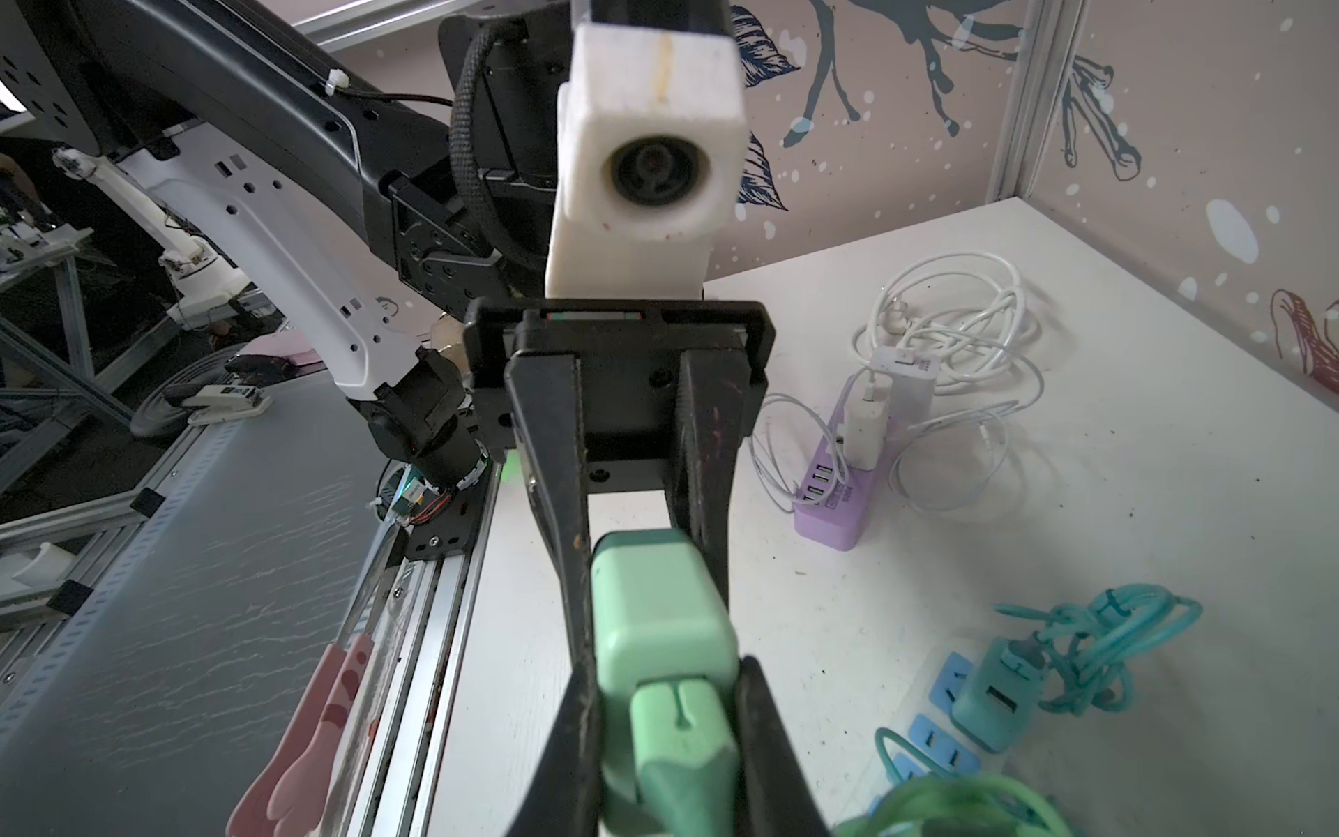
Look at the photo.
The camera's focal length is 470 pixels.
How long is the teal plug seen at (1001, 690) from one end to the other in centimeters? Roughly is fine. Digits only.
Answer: 6
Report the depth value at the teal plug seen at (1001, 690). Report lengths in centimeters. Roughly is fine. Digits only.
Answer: 23
